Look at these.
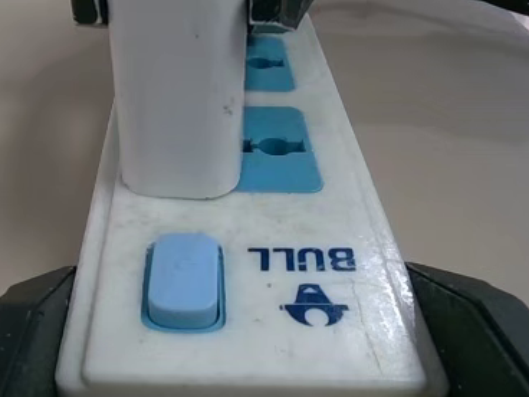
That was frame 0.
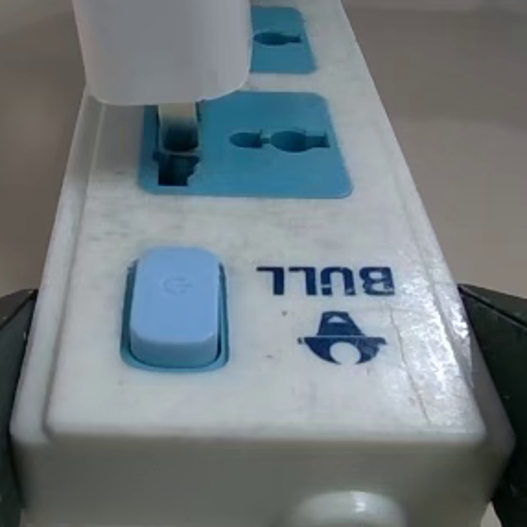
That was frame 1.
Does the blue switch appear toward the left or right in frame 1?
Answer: left
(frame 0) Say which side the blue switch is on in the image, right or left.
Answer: left
